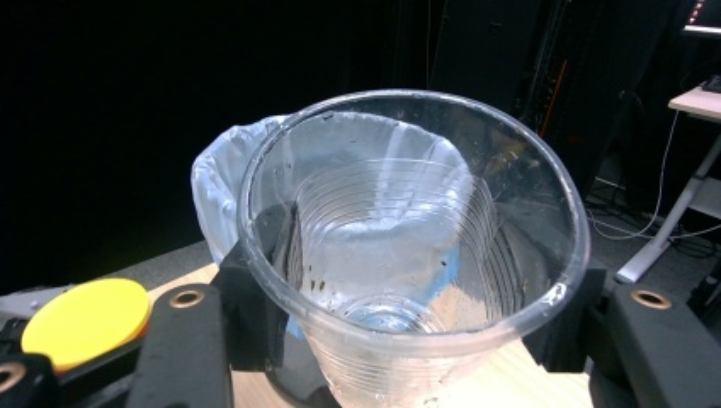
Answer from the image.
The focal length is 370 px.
Input: At which pixel can you see the cup, and how far away, in metres? (Use "N/A" if it's out of view.)
Output: <408, 255>, 0.15 meters
Input: Where in the image can you see a yellow can lid? (Use "N/A" if it's out of view.)
Output: <85, 322>
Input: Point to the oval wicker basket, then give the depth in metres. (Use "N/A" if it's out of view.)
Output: N/A
